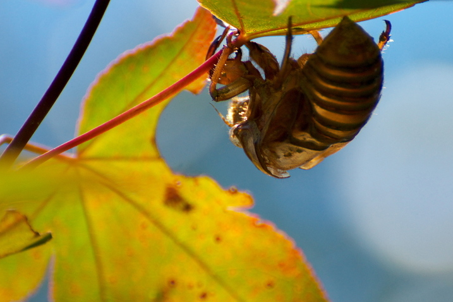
Query: What depth would a depth sensor at the camera report for the spot at [225, 267]?
Result: 4 in.
Query: the depth at the cicada shell at pixel [302, 98]?
Result: 4 in.
Query: depth from camera for the spot at [146, 258]
Result: 4 in.
Query: What is the depth value of the spot at [308, 136]?
Result: 4 in.
Query: For this image, determine the depth of the spot at [244, 270].
Result: 4 in.
Query: If you stretched a string from the spot at [225, 267] straight to the cicada shell at pixel [302, 98], how long would it be?
Result: 1 in.
